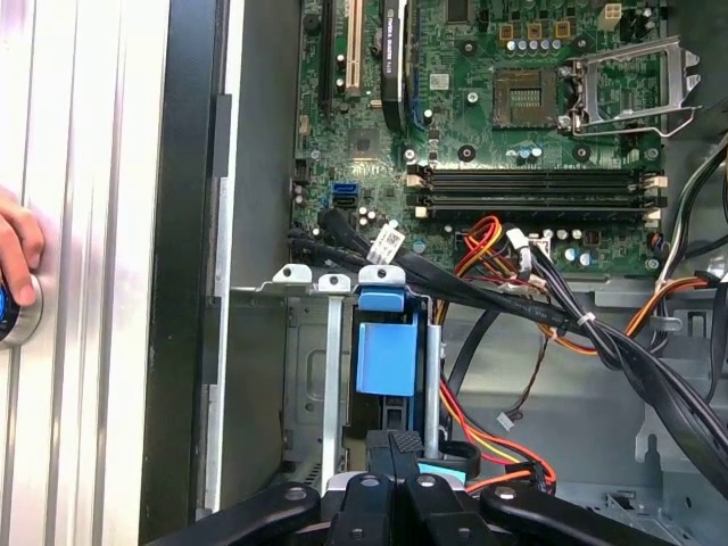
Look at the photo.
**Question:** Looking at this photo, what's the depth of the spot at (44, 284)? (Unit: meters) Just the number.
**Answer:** 0.365

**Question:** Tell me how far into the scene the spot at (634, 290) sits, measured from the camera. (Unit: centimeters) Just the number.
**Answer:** 29.6

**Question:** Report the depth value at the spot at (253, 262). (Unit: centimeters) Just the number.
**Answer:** 22.8

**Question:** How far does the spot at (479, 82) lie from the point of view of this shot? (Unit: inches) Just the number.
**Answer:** 12.2

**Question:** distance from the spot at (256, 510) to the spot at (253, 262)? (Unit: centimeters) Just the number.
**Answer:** 14.6

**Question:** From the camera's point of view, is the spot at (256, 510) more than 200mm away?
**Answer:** No

